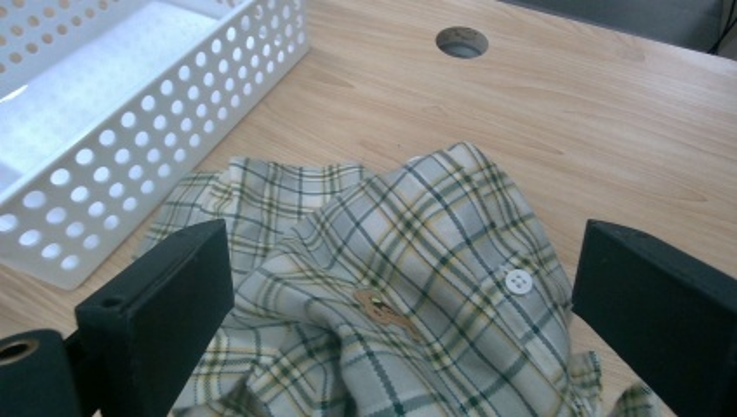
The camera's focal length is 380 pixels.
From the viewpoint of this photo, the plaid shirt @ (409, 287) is 15.9 cm away.
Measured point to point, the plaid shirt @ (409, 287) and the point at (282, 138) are 18.0 cm apart.
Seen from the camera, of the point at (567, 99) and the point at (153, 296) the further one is the point at (567, 99).
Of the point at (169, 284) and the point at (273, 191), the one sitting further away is the point at (273, 191).
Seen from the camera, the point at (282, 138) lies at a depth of 29.3 cm.
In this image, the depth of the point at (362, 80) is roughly 32.8 cm.
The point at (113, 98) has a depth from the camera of 31.6 cm.
